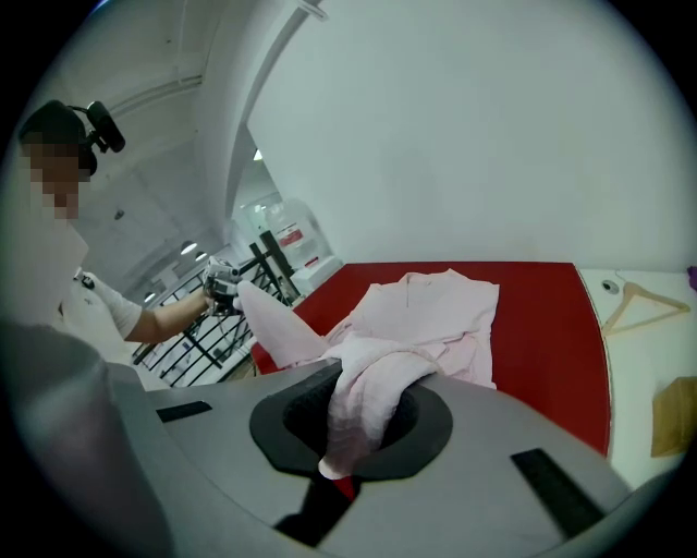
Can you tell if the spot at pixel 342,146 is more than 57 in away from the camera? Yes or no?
No
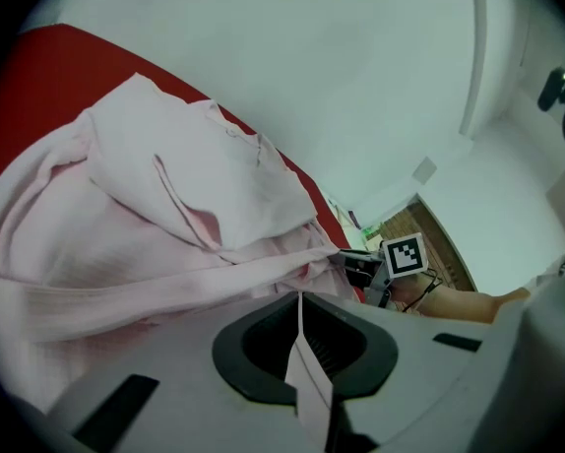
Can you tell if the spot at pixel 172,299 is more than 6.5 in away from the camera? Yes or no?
No
